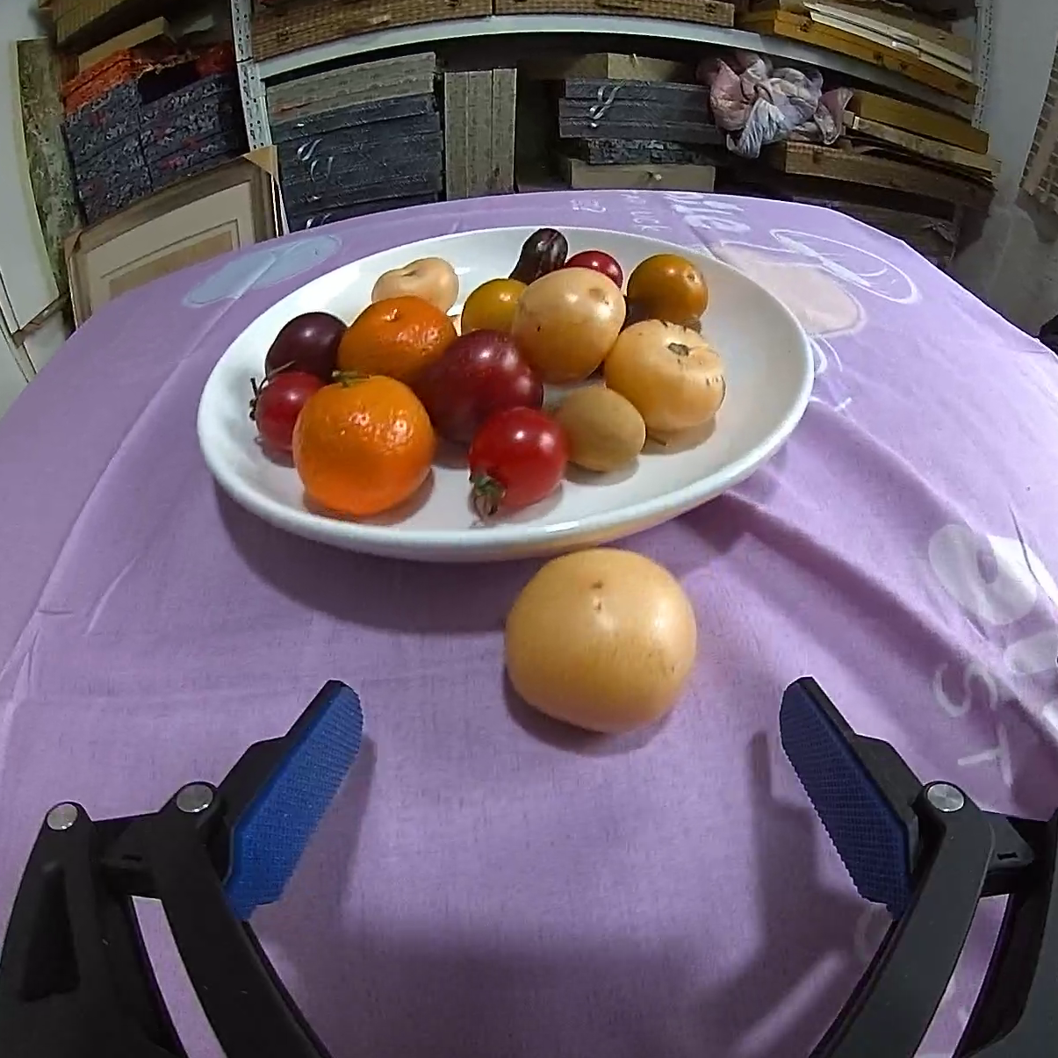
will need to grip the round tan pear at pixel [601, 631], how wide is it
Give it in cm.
4 centimetres

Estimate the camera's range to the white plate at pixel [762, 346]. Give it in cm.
22 centimetres

